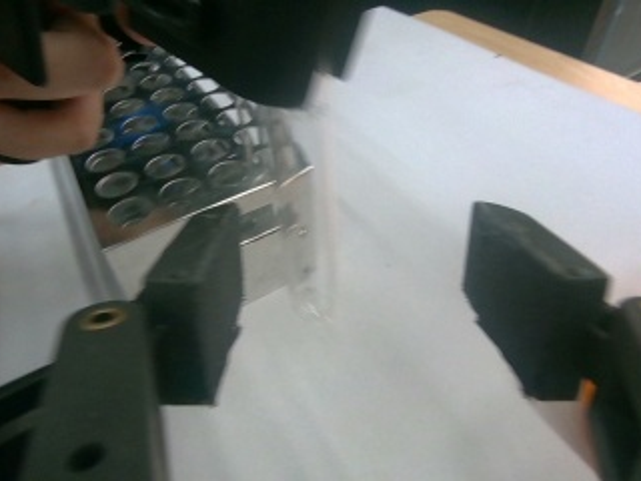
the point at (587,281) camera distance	7.4 cm
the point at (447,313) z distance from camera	23.2 cm
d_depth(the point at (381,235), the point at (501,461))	9.7 cm
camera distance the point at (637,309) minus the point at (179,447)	-11.8 cm
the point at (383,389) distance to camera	20.3 cm
